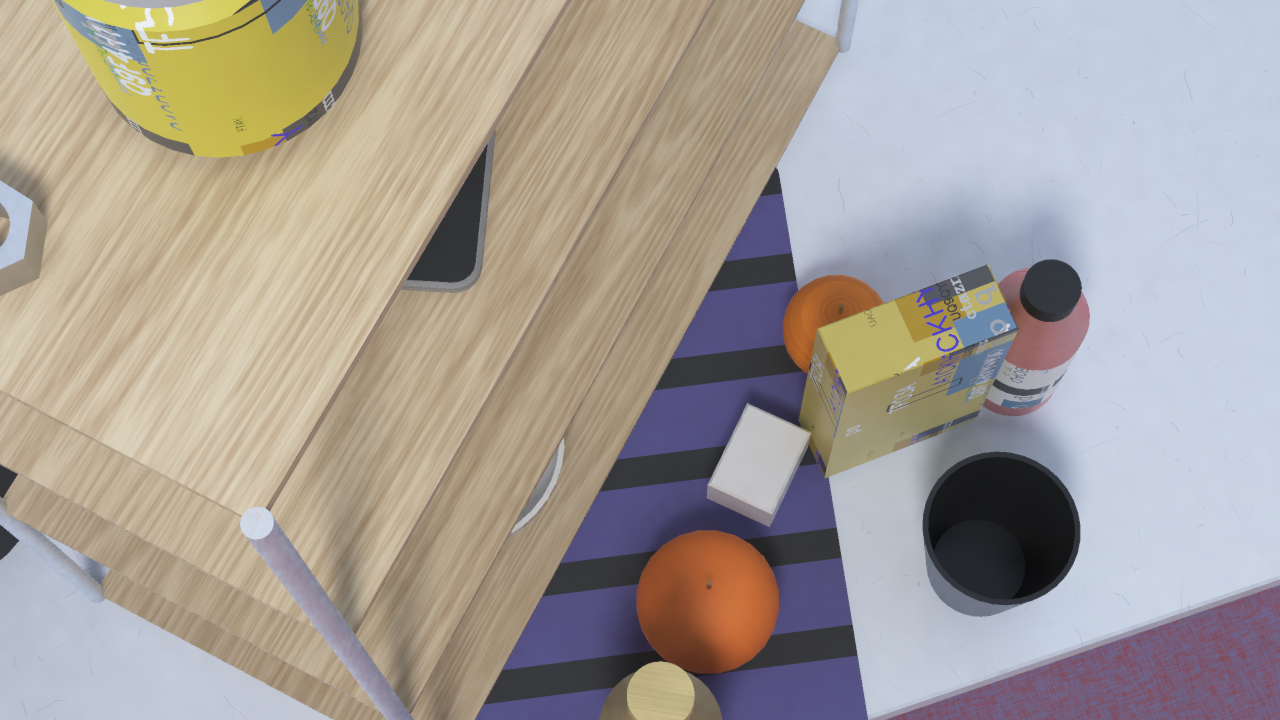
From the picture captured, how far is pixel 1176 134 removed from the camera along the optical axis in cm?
128.9

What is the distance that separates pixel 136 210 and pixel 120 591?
58.0 cm

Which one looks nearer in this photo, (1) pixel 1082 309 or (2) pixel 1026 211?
(1) pixel 1082 309

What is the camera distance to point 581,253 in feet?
3.482

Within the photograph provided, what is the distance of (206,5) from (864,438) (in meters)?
0.648

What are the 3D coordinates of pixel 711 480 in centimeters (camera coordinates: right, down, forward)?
(3.9, 6.7, 118.9)

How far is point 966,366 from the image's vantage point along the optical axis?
111.0 centimetres

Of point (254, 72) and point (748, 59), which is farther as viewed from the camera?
point (748, 59)

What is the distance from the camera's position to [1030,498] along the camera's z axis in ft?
3.813

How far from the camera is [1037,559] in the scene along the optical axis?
1.180 meters

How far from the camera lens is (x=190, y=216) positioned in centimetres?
66.4

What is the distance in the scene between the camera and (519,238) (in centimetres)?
86.3

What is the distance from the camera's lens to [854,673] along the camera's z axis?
1.186 metres

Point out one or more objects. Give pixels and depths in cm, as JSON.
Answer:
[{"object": "box", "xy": [905, 370], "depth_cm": 107.3}, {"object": "bottle", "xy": [1039, 335], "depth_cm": 112.8}]

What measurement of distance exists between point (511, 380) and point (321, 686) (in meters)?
0.248

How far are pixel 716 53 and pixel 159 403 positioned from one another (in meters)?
0.514

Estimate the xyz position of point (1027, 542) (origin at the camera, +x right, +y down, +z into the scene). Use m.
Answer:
(0.215, 0.101, 1.194)

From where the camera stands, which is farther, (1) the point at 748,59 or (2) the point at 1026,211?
(2) the point at 1026,211
